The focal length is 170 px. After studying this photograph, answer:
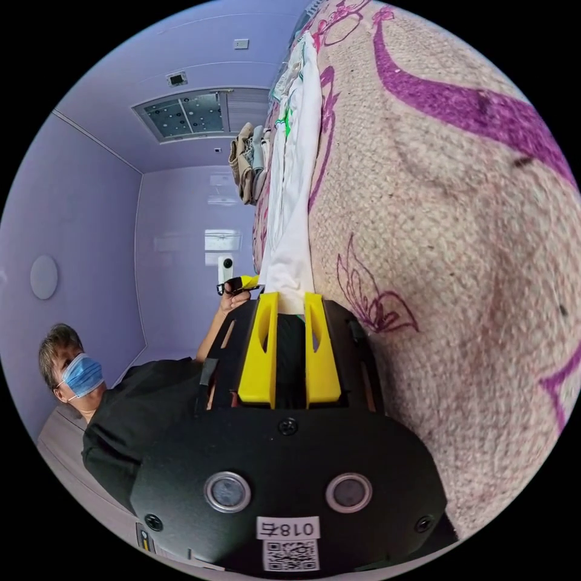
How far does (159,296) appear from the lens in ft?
7.847

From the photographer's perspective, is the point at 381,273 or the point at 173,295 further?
the point at 173,295

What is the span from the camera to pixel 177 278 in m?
2.416

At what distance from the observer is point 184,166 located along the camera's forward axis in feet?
6.213

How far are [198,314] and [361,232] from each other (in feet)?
9.968

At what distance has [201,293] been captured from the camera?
2.567 m

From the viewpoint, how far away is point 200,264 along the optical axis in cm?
246.1

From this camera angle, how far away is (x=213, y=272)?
2539 mm

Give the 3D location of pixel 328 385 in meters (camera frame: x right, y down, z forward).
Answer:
(0.015, 0.036, 0.063)

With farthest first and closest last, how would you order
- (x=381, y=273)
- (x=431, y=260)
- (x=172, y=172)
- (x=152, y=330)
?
(x=152, y=330), (x=172, y=172), (x=381, y=273), (x=431, y=260)

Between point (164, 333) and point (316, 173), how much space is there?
11.260 ft

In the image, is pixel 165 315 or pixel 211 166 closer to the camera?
pixel 211 166

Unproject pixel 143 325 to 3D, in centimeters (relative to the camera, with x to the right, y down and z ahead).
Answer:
(-271.0, 52.0, 239.7)

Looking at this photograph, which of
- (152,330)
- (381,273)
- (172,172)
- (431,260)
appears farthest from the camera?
(152,330)

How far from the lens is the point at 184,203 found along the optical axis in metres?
2.143

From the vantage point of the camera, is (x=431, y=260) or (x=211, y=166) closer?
(x=431, y=260)

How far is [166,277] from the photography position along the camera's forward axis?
2363 millimetres

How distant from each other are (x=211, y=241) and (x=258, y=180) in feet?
6.877

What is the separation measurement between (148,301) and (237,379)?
132.26 inches

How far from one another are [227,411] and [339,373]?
0.152 feet

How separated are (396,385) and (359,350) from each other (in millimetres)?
26

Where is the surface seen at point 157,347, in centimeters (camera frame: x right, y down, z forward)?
(-254.2, 96.1, 255.6)

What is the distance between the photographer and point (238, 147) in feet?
1.753
